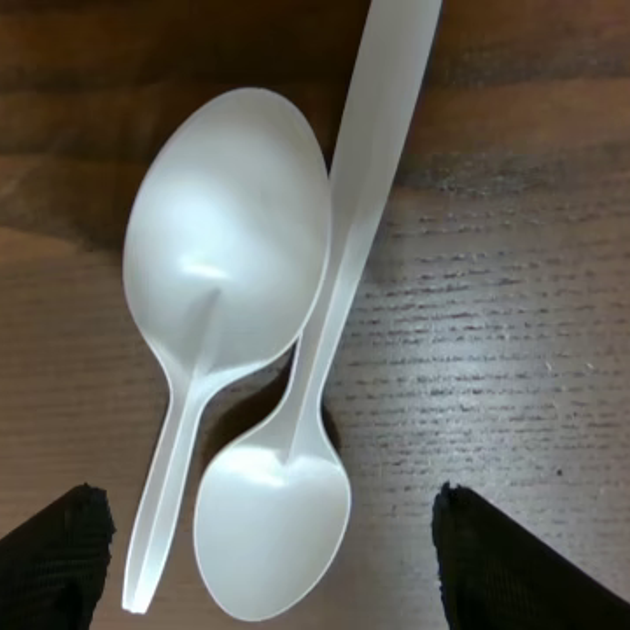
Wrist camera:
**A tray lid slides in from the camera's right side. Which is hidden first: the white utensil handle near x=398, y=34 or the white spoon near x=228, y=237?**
The white utensil handle

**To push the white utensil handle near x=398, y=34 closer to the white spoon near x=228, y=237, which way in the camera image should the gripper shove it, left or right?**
Left

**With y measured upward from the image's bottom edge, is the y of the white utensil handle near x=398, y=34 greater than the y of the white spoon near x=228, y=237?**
Yes

